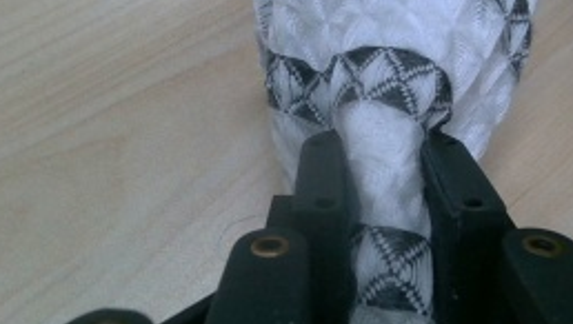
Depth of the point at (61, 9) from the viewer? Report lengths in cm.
16.3 centimeters or so.
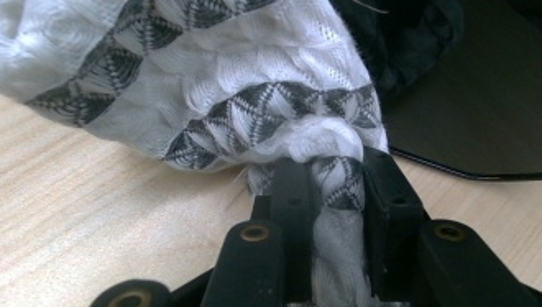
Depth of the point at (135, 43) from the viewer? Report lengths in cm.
7.1 centimeters or so.
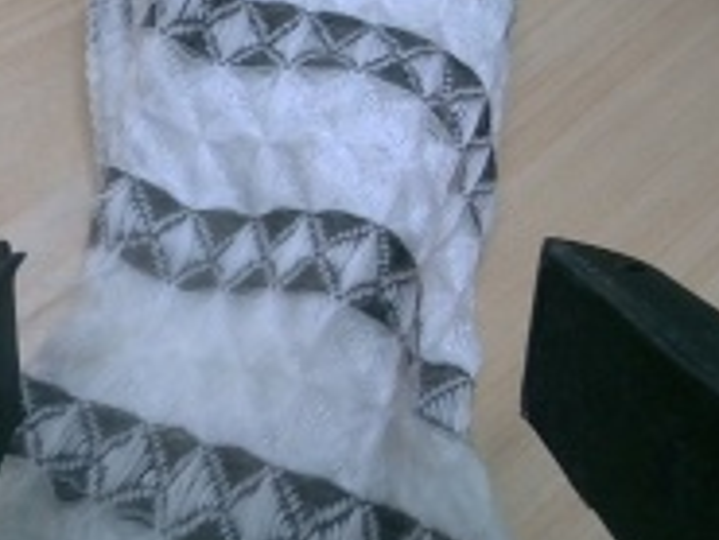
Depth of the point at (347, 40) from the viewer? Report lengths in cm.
13.3 centimeters or so.
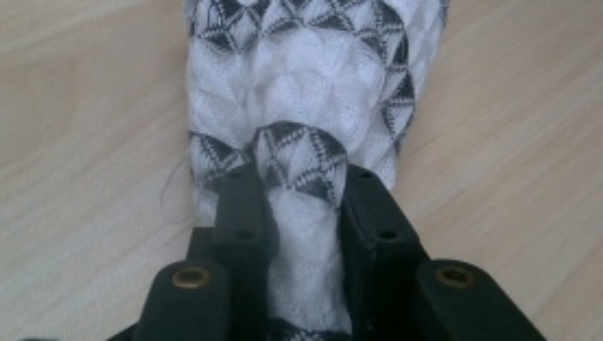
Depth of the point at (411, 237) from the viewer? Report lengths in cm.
7.6 centimeters or so.
